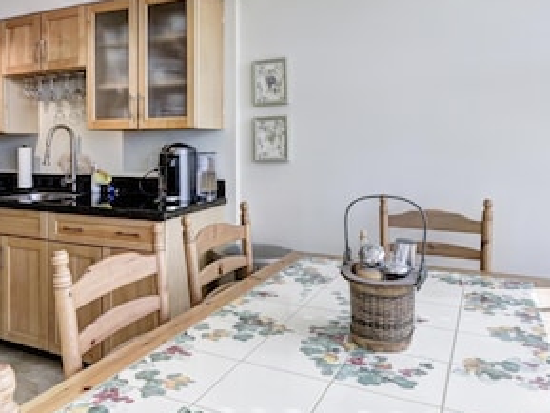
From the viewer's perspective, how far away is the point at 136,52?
9.38 feet

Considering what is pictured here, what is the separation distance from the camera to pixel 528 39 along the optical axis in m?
2.49

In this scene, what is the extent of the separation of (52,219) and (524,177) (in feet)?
8.28

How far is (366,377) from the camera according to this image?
1.18 meters

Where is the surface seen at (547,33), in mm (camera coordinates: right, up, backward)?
(1275, 847, -2464)

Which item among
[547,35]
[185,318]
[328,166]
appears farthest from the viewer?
[328,166]

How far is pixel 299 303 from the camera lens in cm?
165

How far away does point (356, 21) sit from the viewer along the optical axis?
2.75m

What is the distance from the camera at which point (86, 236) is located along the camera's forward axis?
2.71 m

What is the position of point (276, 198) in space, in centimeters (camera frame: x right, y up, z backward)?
(-1, 7, -306)

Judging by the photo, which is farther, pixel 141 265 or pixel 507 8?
pixel 507 8

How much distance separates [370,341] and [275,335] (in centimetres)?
24

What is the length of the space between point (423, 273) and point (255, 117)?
6.02 feet

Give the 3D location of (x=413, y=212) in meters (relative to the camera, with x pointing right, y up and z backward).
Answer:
(0.65, -0.01, -2.53)

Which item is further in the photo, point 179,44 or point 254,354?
point 179,44

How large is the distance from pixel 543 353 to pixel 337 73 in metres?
1.86

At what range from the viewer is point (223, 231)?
197 cm

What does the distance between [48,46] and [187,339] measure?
2658 mm

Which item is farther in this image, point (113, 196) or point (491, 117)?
point (113, 196)

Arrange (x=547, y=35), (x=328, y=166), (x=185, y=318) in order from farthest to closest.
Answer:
(x=328, y=166), (x=547, y=35), (x=185, y=318)

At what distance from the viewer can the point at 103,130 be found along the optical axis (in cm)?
313

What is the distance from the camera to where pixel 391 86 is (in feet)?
8.96

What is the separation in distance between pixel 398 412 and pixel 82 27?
2904 mm
